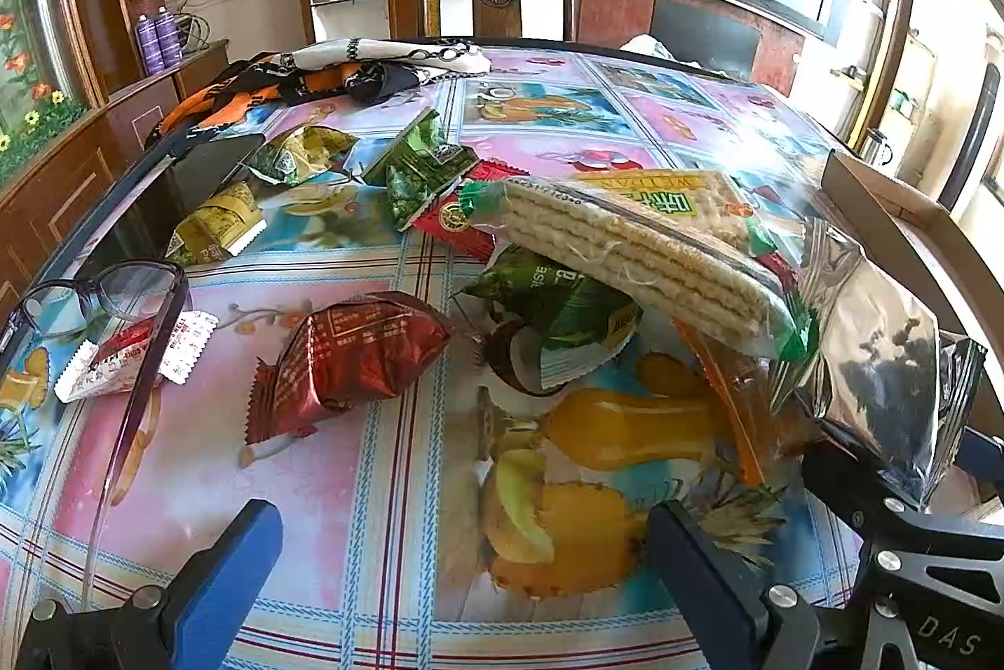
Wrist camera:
Do you know how wide the dark red packet seen at 367,346 is?
It measures about 2.7cm.
